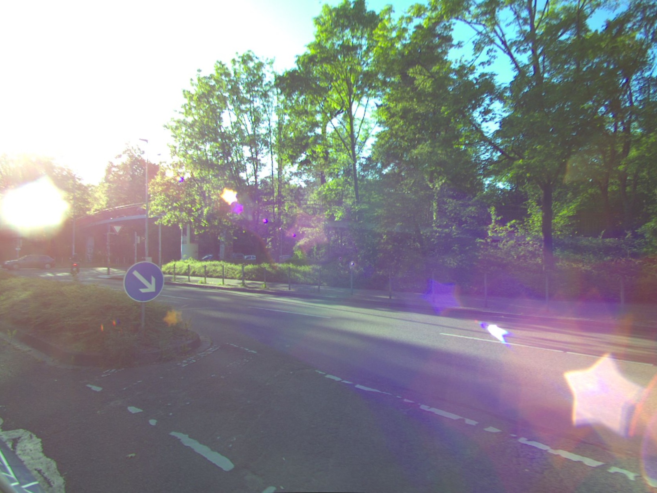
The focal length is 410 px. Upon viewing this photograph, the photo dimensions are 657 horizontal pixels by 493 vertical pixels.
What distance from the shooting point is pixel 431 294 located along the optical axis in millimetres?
14935

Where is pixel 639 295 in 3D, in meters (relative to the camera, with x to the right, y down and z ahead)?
(8.95, 1.38, 11.97)

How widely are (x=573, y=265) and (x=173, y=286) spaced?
17973mm

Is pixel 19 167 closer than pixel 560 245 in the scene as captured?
No

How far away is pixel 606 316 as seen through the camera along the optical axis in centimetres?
960

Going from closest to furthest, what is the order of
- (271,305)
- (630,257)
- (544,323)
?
(544,323)
(271,305)
(630,257)

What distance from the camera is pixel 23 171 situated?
4656 centimetres

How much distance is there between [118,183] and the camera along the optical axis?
65.7m

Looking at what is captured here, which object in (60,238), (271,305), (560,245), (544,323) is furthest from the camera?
(60,238)

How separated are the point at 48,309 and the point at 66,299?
345 mm

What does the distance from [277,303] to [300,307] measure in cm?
125

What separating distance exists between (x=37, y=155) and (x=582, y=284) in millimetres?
56763

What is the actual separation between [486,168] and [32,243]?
6460cm

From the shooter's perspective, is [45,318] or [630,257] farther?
[630,257]

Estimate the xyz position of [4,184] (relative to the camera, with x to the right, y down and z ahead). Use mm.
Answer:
(-40319, -7448, 50269)

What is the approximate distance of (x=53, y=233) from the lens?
60.6 meters

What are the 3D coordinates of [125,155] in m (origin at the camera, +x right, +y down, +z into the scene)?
(-37.81, -16.35, 75.56)

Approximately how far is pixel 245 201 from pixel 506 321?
16.8m

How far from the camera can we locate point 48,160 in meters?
49.2

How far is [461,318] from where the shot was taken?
9.94 metres

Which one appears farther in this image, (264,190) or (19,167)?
(19,167)

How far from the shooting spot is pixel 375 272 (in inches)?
709

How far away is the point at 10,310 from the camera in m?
7.90
